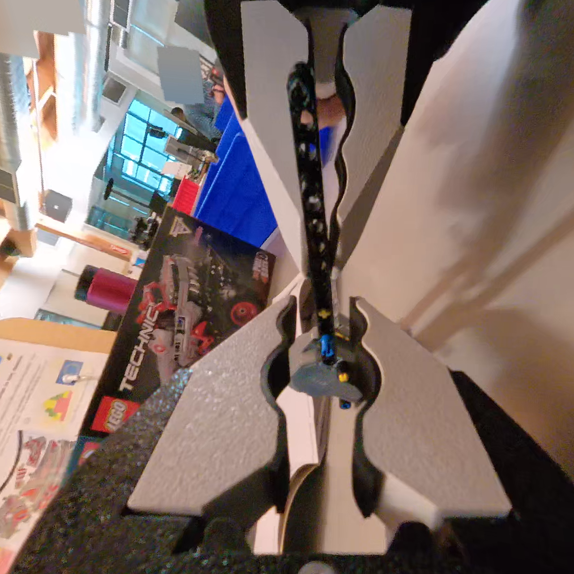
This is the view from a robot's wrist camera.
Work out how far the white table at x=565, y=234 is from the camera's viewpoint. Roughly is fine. 14 centimeters
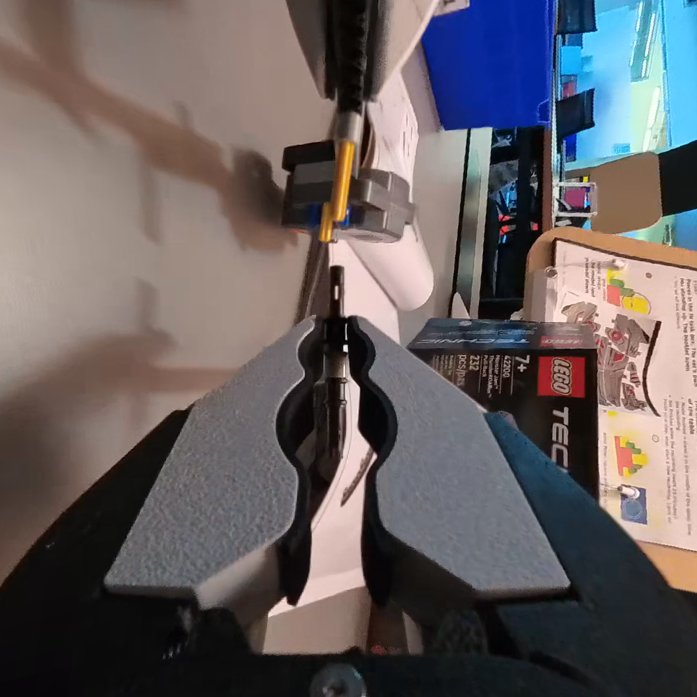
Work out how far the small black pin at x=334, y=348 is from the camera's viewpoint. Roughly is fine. 14 centimeters
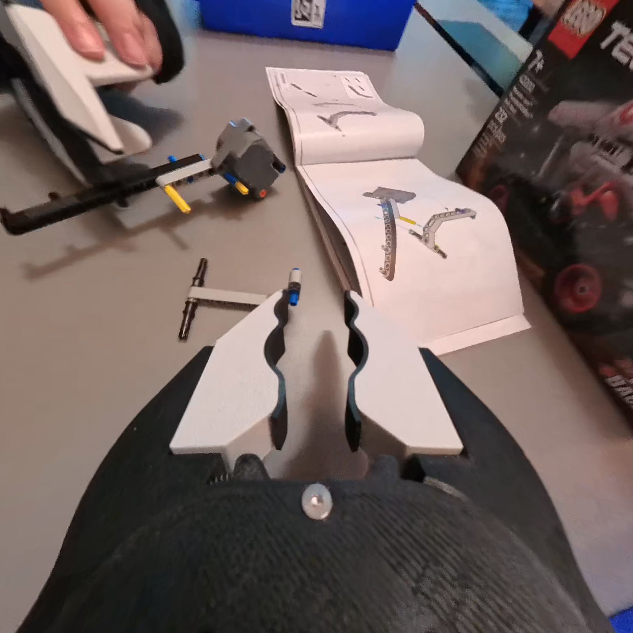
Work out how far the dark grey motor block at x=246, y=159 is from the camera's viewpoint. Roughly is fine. 18 centimeters
